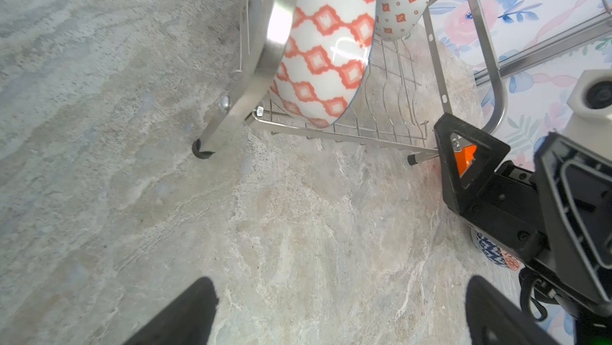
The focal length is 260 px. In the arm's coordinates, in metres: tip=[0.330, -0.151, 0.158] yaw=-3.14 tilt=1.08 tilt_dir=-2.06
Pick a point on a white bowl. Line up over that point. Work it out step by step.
White bowl: at (317, 82)
Where the gripper would land: (214, 275)
Offset right in the picture: about 0.004 m
Offset up in the picture: about 0.100 m
Picture right, in the arm's axes = (cos(yaw), sin(yaw)) = (cos(-3.14), sin(-3.14)) = (-1.000, -0.002)
Picture up, in the arm's axes = (-sin(yaw), cos(yaw)) = (0.002, -1.000)
Move = offset right * picture right + offset up * picture up = 0.004 * (-1.000, -0.002) + 0.100 * (0.002, -1.000) = (-0.004, -0.100) m
New position = tip + move = (0.330, -0.151) + (-0.004, -0.100) = (0.326, -0.251) m
Length of the move = sqrt((-0.004)^2 + (-0.100)^2) = 0.100 m
Lined up to begin with (within 0.02 m)? 0.100 >= 0.02, so no
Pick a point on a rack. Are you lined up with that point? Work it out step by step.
Rack: at (382, 122)
Where the gripper would land: (214, 275)
Offset right in the picture: about 0.205 m
Offset up in the picture: about 0.189 m
Picture right, in the arm's axes = (cos(yaw), sin(yaw)) = (cos(-3.14), sin(-3.14)) = (-1.000, -0.002)
Picture up, in the arm's axes = (-sin(yaw), cos(yaw)) = (0.002, -1.000)
Move = offset right * picture right + offset up * picture up = 0.205 * (-1.000, -0.002) + 0.189 * (0.002, -1.000) = (-0.205, -0.189) m
New position = tip + move = (0.330, -0.151) + (-0.205, -0.189) = (0.125, -0.340) m
Length of the move = sqrt((-0.205)^2 + (-0.189)^2) = 0.279 m
Lined up (within 0.02 m)? 0.279 >= 0.02, so no
